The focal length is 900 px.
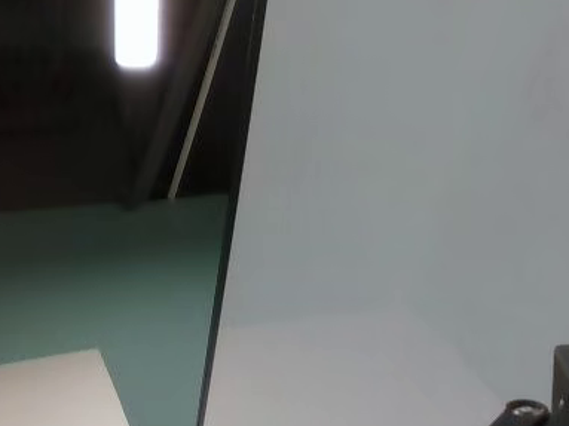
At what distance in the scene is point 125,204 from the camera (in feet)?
8.161

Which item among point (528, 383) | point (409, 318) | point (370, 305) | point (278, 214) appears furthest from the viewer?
point (278, 214)

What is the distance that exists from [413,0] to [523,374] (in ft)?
0.609

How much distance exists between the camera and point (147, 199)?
2579 millimetres

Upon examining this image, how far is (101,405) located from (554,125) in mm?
1556

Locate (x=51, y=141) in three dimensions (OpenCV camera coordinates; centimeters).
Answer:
(-64.9, -19.9, 261.4)

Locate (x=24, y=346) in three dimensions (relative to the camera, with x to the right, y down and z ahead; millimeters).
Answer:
(-562, 292, 2033)

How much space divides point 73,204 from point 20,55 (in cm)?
41.1

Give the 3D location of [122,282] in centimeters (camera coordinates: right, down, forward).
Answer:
(-39.4, 17.1, 225.5)

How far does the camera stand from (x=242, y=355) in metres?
0.772

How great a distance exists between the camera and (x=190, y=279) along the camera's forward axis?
7.546ft

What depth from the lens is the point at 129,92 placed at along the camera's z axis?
2.656 meters

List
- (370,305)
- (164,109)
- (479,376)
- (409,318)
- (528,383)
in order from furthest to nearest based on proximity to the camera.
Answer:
(164,109), (370,305), (409,318), (479,376), (528,383)

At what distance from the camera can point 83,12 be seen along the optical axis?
2.470 m

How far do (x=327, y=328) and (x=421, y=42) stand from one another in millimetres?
222

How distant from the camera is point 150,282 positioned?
7.443 ft

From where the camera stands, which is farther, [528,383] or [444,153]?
[444,153]

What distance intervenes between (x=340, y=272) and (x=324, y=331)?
54mm

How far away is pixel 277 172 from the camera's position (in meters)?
0.651

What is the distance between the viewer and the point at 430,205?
0.437 m

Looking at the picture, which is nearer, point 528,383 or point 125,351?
point 528,383

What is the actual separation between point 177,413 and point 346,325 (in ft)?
4.634

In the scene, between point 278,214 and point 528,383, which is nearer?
point 528,383
